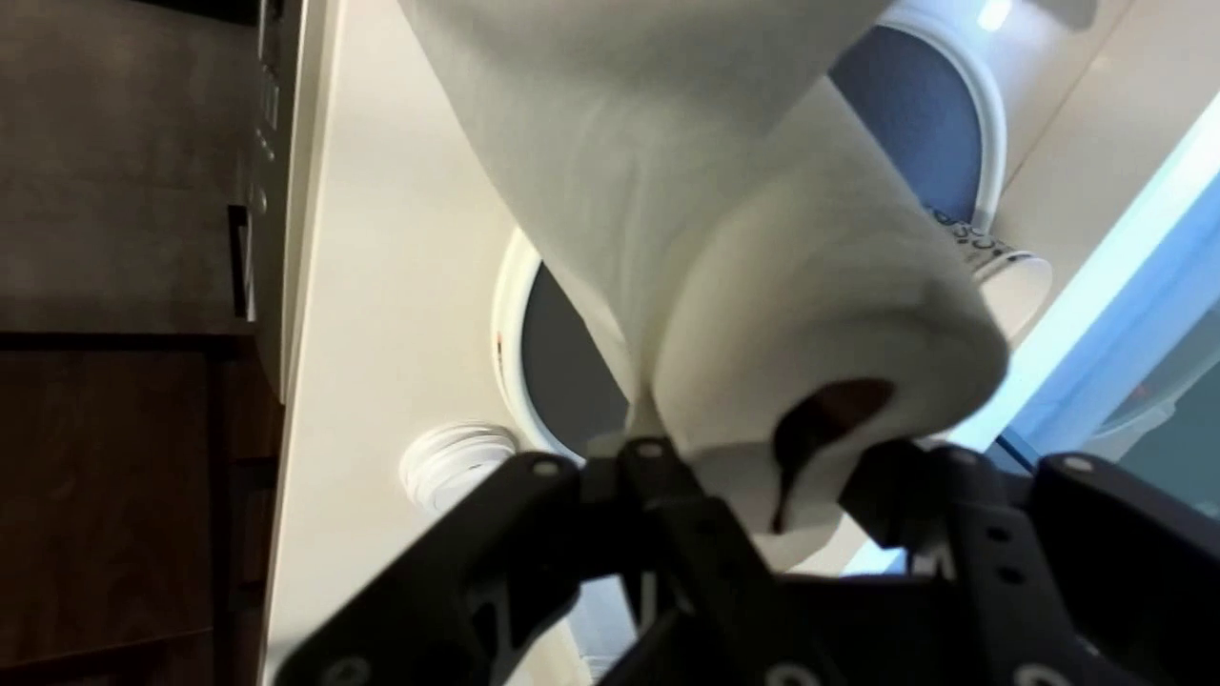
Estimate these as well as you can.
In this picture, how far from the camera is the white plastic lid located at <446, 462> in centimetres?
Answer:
53.4 cm
